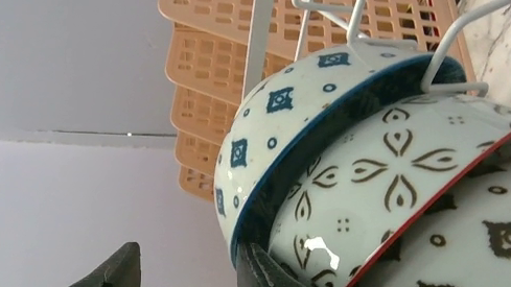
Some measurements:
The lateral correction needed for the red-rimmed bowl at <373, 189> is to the right.
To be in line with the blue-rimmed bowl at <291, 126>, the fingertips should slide 3.3 centimetres right.
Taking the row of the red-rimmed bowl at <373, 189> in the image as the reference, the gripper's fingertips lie below it.
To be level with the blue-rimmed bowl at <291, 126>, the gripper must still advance 1.9 centimetres.
